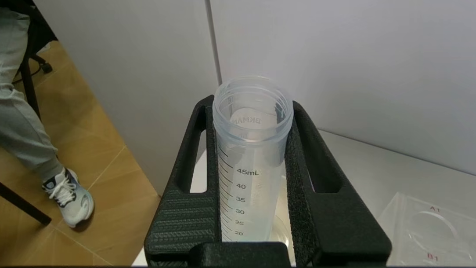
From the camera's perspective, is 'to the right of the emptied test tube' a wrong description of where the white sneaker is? yes
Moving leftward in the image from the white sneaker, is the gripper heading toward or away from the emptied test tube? away from
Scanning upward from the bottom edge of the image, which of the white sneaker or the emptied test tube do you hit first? the white sneaker
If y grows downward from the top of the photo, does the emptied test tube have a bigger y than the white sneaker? no
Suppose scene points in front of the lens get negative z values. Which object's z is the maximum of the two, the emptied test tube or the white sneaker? the emptied test tube
